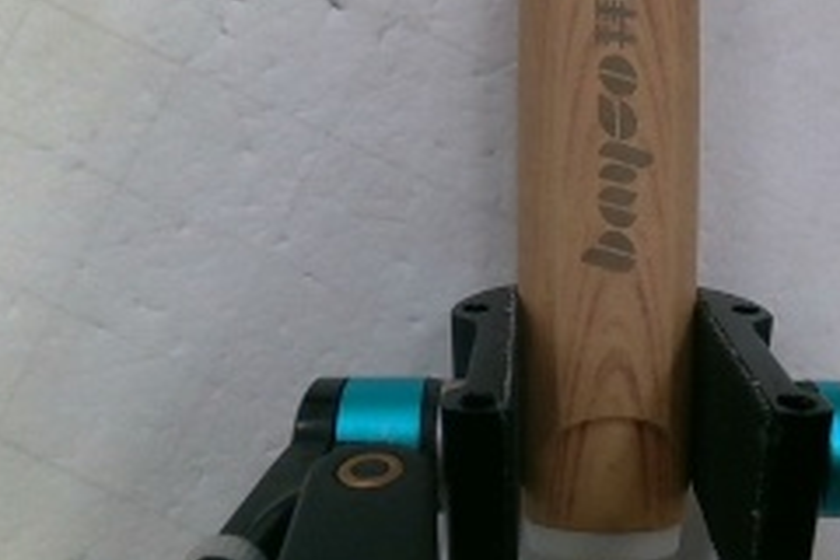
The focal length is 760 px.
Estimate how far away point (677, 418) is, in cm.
8.6
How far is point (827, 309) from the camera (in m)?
0.114
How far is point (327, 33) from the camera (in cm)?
11.3
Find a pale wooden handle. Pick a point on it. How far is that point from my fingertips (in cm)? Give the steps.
Where the fingertips would meet: pixel (597, 368), depth ~ 11.4 cm
Pale wooden handle: pixel (607, 148), depth ~ 8.4 cm
Forward = object depth - fingertip depth = 8.4 - 11.4 = -3.0 cm
Right of the fingertips ~ -0.1 cm
Down from the fingertips ~ -2.6 cm
Straight-line distance = sqrt(forward**2 + right**2 + down**2) = sqrt((-3.0)**2 + (-0.1)**2 + (-2.6)**2) = 4.0 cm
